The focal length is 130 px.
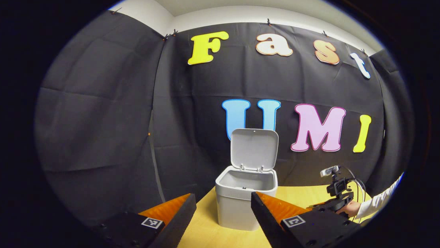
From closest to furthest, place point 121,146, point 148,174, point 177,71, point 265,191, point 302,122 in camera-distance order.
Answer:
point 265,191, point 121,146, point 302,122, point 148,174, point 177,71

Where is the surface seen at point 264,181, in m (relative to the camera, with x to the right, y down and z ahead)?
(0.202, 0.297, 0.500)

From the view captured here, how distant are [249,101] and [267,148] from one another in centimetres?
33.9

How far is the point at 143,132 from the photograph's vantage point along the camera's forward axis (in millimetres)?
681

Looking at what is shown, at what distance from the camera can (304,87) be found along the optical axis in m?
0.591

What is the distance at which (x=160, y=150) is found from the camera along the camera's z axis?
78.2 centimetres

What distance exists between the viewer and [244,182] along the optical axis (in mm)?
534

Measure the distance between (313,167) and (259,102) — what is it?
0.605 metres

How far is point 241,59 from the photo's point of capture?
684 millimetres

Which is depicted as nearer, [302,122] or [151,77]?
[302,122]

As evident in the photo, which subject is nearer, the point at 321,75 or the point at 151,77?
the point at 321,75

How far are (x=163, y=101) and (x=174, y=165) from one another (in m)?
0.511

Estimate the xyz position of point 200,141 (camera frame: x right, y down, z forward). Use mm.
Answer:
(-128, 130, 823)

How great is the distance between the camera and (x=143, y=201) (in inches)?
23.57

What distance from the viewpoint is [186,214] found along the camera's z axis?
93mm

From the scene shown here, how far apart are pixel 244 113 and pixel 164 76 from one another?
60.1 cm

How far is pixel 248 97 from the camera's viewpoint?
0.699 metres

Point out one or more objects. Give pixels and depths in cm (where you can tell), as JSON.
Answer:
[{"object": "bin", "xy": [243, 201], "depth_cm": 33.5}, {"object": "white sleeve", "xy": [377, 201]}]
